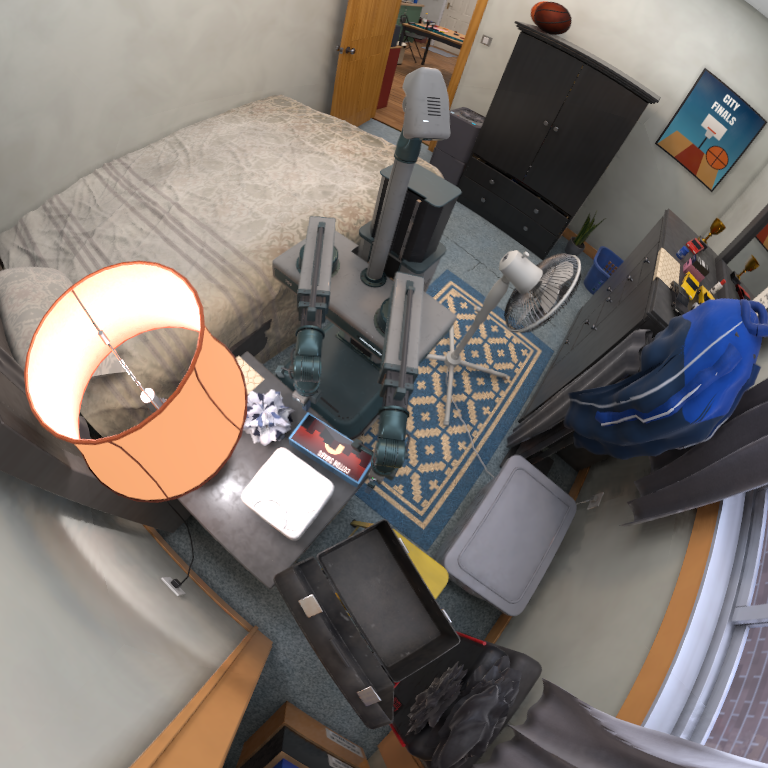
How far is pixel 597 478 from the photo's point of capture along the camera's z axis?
174.6 cm

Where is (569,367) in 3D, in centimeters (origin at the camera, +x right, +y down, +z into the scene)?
(93.3, -8.3, 178.2)

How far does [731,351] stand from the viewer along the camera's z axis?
0.703 meters

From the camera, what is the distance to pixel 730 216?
5.733ft

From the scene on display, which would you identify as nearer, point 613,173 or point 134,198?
point 134,198

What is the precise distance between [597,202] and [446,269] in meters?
1.528

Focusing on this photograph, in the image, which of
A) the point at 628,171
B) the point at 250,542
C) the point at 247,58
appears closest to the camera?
the point at 250,542

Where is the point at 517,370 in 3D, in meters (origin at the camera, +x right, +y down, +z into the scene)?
(0.800, -0.081, 2.212)

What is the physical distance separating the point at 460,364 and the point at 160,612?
1.798 meters

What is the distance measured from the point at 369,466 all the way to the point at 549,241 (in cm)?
239.1

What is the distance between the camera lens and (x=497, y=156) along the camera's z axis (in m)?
2.369

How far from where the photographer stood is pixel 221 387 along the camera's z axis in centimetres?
66.0

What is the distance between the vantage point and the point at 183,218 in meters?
1.534

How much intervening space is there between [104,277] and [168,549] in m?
1.274

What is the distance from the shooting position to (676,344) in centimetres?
87.1

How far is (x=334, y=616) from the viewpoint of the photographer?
0.814m

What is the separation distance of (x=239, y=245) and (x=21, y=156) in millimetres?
1449

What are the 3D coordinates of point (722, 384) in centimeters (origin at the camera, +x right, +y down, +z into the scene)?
(88.7, 0.1, 73.4)

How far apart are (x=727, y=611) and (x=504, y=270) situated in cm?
139.5

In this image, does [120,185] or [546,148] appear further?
[546,148]

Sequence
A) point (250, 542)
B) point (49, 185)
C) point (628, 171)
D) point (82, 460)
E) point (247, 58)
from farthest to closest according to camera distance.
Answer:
1. point (628, 171)
2. point (247, 58)
3. point (49, 185)
4. point (250, 542)
5. point (82, 460)

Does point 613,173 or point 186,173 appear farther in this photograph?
point 613,173

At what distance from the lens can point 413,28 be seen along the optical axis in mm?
3722
